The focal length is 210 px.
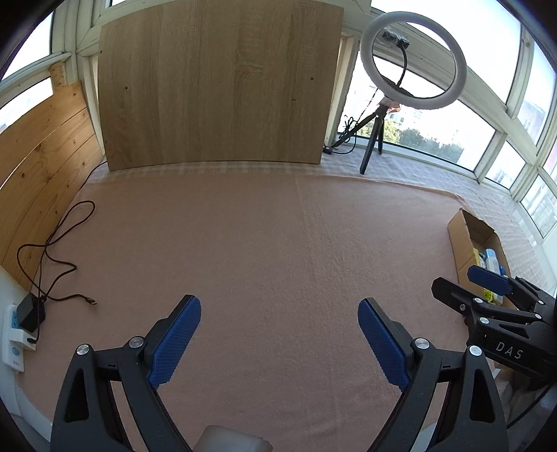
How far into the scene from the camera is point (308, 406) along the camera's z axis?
0.19m

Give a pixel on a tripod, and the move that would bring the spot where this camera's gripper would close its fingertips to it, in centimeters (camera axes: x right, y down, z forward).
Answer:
(379, 112), offset (25.9, -35.7, 31.3)

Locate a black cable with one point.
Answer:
[47, 244]

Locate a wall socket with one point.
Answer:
(13, 351)

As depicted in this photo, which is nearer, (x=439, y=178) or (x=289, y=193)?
(x=289, y=193)

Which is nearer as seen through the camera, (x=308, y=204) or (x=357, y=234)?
(x=357, y=234)

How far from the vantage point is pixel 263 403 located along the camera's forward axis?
18.7cm

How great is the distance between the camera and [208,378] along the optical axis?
19.8 cm

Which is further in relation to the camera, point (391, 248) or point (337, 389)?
point (391, 248)

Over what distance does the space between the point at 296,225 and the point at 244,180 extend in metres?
0.15

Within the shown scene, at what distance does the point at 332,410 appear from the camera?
0.607ft

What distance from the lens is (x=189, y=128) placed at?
1.306 feet

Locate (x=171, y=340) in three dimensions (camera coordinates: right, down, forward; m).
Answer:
(-0.046, 0.044, 0.075)

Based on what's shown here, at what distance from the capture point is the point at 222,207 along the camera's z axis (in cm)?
36.9

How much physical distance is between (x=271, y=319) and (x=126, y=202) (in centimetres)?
36.0

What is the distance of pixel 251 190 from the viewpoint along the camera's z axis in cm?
40.8

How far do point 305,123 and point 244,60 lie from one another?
0.644ft

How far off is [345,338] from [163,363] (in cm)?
24.0

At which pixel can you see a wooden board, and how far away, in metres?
(219, 83), 0.344 metres

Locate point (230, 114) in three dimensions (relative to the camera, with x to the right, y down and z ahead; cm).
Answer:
(-10.5, -26.2, 39.4)

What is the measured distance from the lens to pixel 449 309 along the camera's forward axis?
0.28 meters
